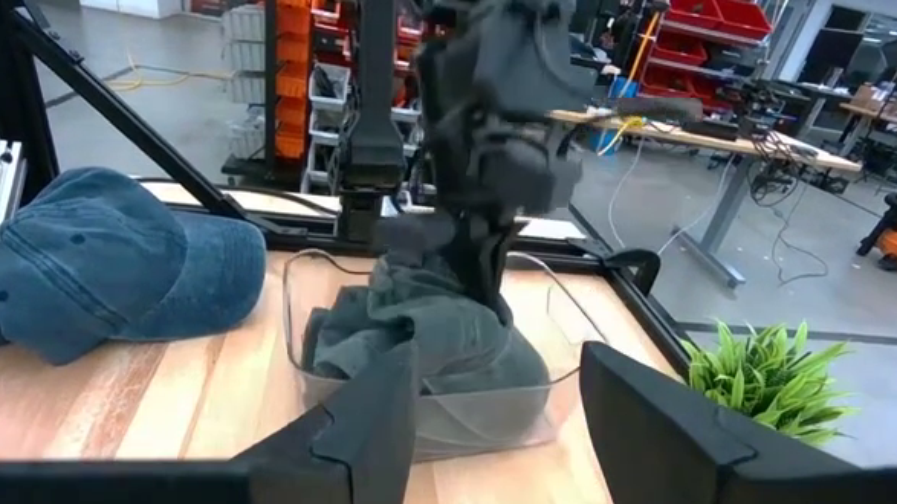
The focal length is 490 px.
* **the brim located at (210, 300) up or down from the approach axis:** Down
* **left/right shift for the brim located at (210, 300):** Left 24.1 cm
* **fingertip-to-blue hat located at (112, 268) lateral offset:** Left 29.6 cm
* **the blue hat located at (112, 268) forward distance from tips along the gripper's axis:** 29.4 cm
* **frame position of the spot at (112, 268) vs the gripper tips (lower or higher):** Higher
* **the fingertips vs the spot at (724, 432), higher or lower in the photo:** Higher
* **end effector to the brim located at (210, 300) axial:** 33.8 cm
